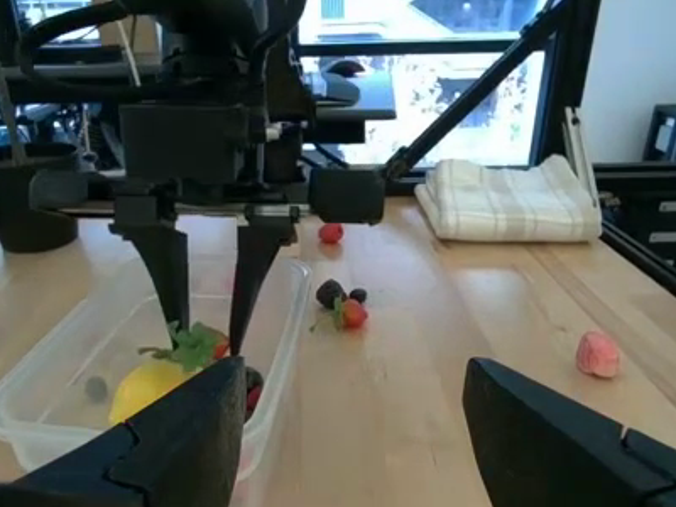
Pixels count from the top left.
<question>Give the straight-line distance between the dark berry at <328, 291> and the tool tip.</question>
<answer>approximately 34.4 centimetres</answer>
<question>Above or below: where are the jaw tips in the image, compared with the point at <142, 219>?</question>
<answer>below</answer>
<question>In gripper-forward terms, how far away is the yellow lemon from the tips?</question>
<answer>approximately 17.2 centimetres</answer>
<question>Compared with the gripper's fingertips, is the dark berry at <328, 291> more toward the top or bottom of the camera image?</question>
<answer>top</answer>
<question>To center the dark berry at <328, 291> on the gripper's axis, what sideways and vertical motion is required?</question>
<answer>right by 0.5 centimetres; down by 10.1 centimetres</answer>
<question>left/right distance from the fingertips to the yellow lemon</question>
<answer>left by 9.6 centimetres</answer>
